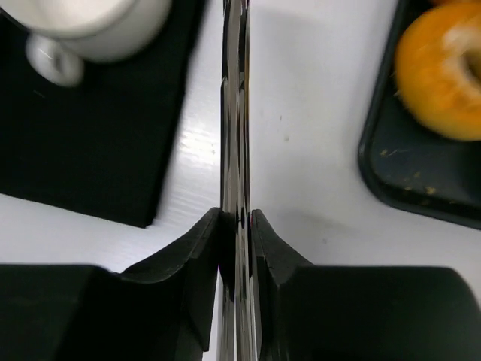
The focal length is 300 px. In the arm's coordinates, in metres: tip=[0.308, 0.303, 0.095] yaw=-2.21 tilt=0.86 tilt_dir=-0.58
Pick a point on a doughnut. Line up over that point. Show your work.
Doughnut: pixel (438, 52)
Spot straight below the gripper: (245, 202)
Error right in the picture ≈ 0.123 m
Error up in the picture ≈ 0.099 m
Picture right, in the arm's axes = (cos(yaw), sin(yaw)) = (cos(-2.21), sin(-2.21)) = (-0.597, -0.803)
Picture up, in the arm's axes = (-sin(yaw), cos(yaw)) = (0.803, -0.597)
Move = error right × picture right + error up × picture up = 0.123 × (-0.597, -0.803) + 0.099 × (0.803, -0.597) = (0.006, -0.158) m
Goal = tip + move = (0.308, 0.303) + (0.006, -0.158) = (0.314, 0.145) m
Distance to move = √(0.006² + (-0.158)²) = 0.158 m
Lined up before the move (within 0.02 m)? 0.158 ≥ 0.02, so no
